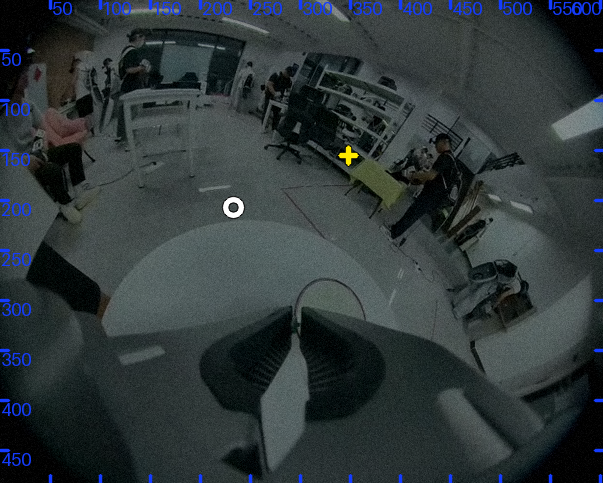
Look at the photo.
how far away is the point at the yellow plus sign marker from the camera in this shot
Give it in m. Judging by eye, the point at the yellow plus sign marker is 3.13 meters from the camera.
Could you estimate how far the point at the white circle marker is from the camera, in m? In camera coordinates, the point at the white circle marker has a depth of 1.25 meters.
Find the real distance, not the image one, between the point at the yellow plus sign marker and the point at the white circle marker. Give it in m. The straight-line distance between the point at the yellow plus sign marker and the point at the white circle marker is 3.11 meters.
